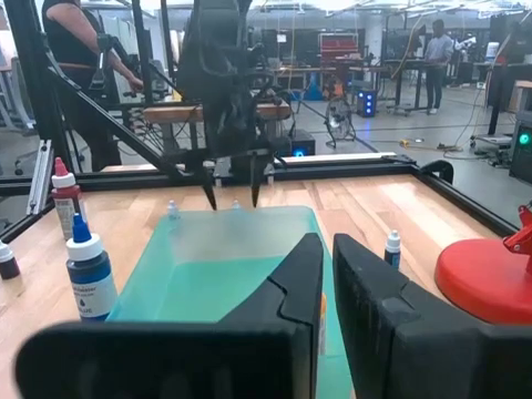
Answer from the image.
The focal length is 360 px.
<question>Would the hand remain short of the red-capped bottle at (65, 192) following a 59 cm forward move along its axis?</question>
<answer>no</answer>
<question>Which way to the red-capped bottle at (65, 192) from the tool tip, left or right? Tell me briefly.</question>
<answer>My answer: left.</answer>
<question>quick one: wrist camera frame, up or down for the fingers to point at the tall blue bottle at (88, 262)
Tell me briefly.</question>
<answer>Down.</answer>
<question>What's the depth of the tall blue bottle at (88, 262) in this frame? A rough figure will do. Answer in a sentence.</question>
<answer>I'd estimate 28 cm.</answer>
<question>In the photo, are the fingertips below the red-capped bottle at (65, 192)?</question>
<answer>Yes.</answer>
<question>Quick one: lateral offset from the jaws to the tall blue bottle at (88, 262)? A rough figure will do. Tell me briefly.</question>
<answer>About 17 cm left.</answer>
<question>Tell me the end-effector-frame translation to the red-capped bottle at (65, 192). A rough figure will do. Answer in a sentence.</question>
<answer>You'd move 25 cm left, 7 cm down and 25 cm forward.</answer>
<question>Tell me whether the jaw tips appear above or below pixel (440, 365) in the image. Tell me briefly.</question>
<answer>The jaw tips appear above pixel (440, 365) in the image.</answer>
